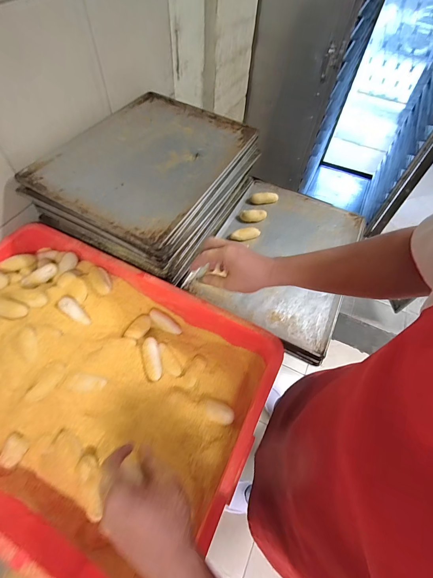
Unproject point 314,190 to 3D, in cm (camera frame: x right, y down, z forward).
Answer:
(74.4, -75.0, 209.8)

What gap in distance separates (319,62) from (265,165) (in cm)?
56.7

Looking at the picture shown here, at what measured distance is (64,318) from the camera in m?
0.509

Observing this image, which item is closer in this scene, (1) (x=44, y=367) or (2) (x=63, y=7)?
(1) (x=44, y=367)

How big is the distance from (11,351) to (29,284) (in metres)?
0.148

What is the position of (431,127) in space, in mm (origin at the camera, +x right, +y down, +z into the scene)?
(983, -739, 1260)

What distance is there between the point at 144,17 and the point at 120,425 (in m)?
0.936

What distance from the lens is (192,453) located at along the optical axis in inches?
16.64

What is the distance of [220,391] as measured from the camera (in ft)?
1.627

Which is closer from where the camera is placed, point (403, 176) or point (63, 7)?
point (63, 7)

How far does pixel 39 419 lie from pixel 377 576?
477mm

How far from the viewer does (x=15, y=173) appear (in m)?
0.554

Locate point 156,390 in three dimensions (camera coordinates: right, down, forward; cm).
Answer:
(-10.6, 17.8, 48.5)

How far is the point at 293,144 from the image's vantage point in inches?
64.74

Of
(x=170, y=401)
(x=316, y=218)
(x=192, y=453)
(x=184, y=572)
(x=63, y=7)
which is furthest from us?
(x=316, y=218)

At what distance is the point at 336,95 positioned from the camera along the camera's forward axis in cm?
142.2

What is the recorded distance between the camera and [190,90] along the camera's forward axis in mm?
998

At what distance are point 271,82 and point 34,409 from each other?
1.636 metres

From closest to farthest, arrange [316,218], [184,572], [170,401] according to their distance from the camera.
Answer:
[184,572] → [170,401] → [316,218]

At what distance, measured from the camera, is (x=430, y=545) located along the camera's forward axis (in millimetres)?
156

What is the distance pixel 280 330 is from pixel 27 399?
46.5 centimetres

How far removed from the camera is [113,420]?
1.458ft

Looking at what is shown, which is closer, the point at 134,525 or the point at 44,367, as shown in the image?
the point at 134,525
